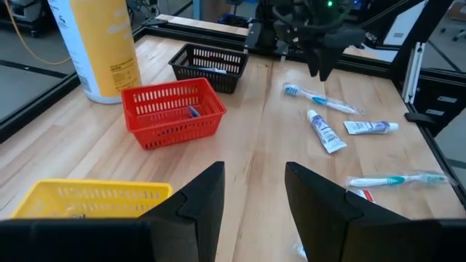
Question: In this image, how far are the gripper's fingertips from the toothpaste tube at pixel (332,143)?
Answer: That's about 350 millimeters.

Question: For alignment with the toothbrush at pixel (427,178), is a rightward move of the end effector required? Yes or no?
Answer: Yes.

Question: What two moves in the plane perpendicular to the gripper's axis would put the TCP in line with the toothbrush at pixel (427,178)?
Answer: Aligning the claw with the toothbrush at pixel (427,178) in the gripper's own frame takes 306 millimeters right and 146 millimeters down.

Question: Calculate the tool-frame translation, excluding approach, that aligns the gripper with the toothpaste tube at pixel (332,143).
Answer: The gripper should go 162 millimeters right and 104 millimeters down.

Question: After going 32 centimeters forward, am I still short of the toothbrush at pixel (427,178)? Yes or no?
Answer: No.

